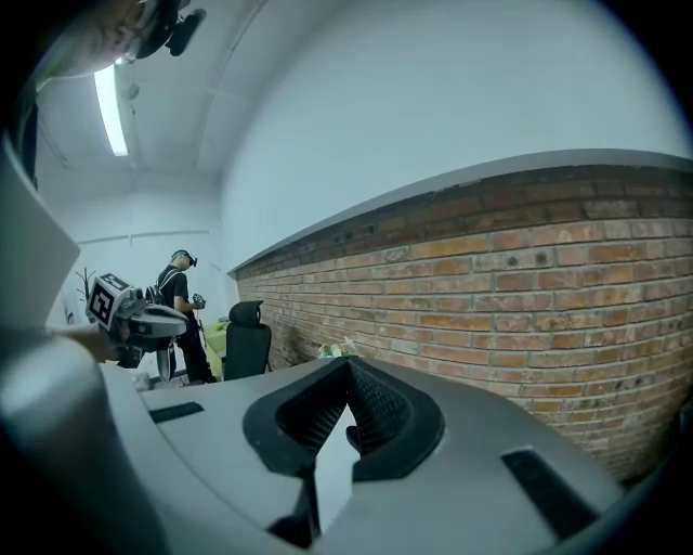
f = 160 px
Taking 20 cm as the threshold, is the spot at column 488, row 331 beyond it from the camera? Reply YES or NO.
YES

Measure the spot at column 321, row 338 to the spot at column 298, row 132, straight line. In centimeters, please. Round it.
114

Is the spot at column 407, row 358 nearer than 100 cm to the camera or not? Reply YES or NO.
YES

